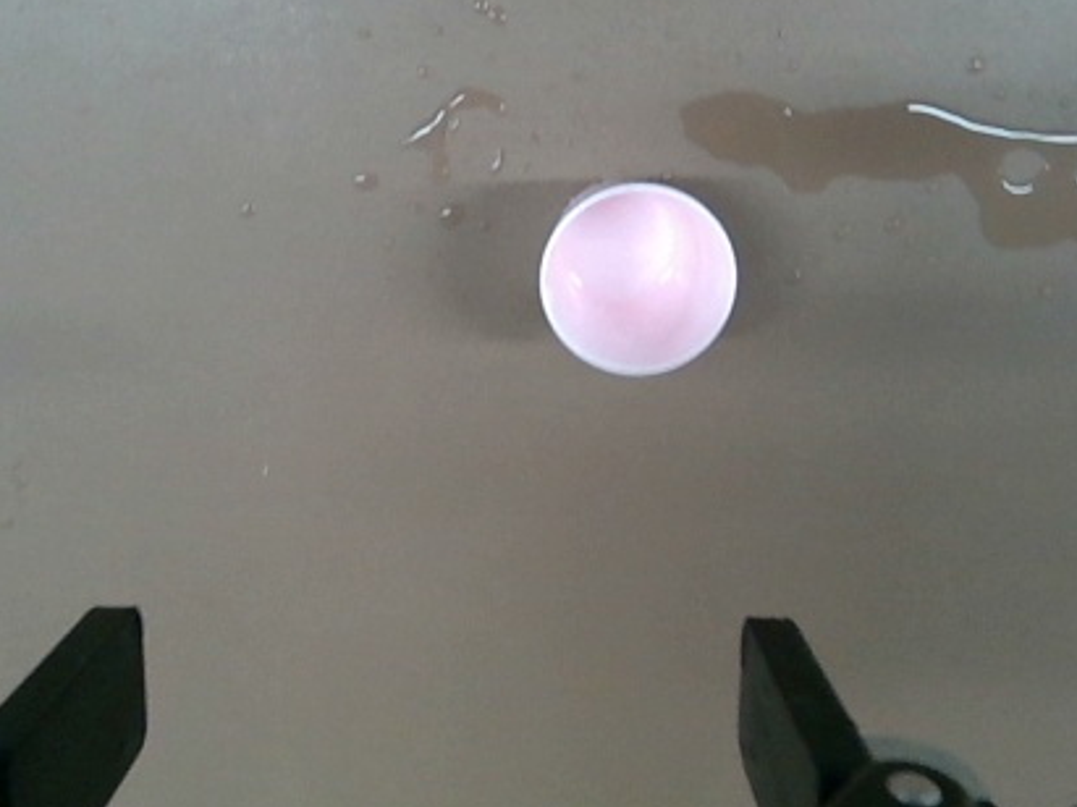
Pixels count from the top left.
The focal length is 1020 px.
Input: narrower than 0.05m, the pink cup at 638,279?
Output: no
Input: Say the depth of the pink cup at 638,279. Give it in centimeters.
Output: 43.7
